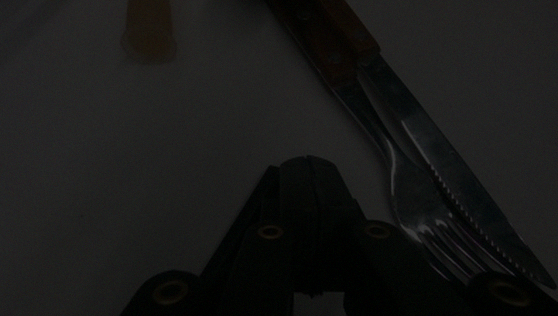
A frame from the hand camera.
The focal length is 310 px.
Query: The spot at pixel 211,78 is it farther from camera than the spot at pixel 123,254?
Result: yes
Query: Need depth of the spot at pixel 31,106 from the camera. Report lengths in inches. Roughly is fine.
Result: 5 inches
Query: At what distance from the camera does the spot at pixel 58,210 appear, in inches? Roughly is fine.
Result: 4 inches
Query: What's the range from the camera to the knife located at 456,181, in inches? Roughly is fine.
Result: 5 inches
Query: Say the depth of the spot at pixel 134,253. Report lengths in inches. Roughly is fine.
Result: 4 inches
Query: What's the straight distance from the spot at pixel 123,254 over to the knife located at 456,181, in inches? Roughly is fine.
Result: 5 inches
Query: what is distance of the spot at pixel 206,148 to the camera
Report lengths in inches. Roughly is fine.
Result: 5 inches
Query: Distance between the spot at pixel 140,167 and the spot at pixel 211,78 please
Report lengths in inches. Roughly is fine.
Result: 2 inches
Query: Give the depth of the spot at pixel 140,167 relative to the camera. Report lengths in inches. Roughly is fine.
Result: 5 inches
